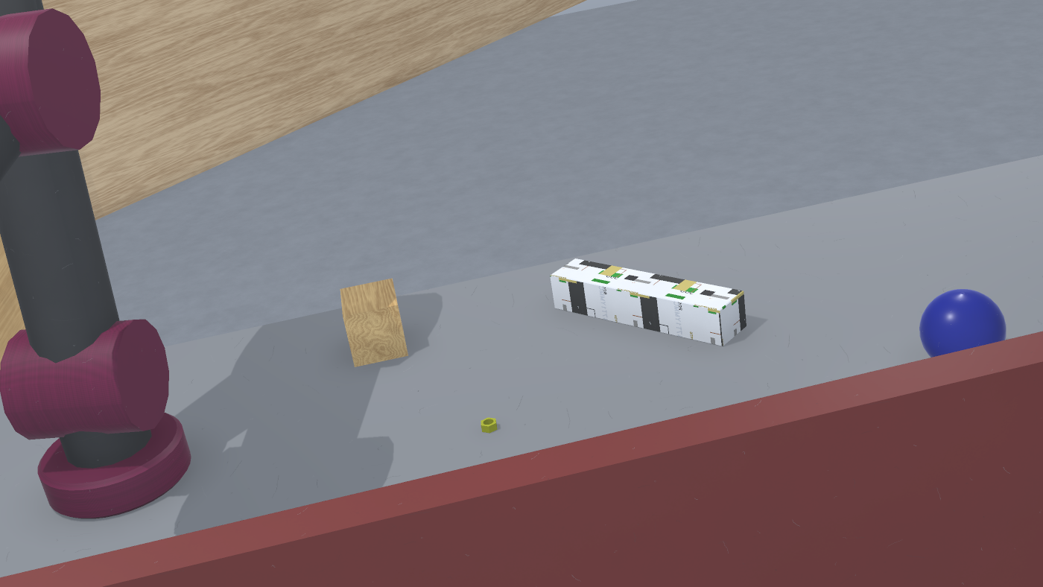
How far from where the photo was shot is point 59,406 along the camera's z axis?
3.192 feet

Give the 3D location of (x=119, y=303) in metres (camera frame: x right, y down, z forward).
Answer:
(-1.060, 0.027, 3.261)

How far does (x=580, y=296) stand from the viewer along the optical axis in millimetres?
1197

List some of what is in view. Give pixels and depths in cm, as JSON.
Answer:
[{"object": "block", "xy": [373, 322], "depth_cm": 116.4}, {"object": "nut", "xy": [489, 424], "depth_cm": 103.4}]

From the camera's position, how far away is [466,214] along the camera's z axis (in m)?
3.468

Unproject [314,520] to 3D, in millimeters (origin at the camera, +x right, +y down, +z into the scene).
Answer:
(-72, 79, 430)

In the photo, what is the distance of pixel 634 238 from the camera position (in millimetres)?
3145

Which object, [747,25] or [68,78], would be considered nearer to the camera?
[68,78]

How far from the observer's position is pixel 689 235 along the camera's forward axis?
1.341 metres

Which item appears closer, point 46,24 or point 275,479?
point 46,24

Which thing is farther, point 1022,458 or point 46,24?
point 46,24

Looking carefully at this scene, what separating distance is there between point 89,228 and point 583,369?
1.428ft

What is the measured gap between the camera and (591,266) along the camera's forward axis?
47.86 inches

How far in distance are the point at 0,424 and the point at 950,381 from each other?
0.985 metres

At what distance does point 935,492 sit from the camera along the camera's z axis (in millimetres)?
468

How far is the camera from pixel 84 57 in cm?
84.1

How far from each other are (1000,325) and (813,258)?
283mm

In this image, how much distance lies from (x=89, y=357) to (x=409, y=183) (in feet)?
9.294
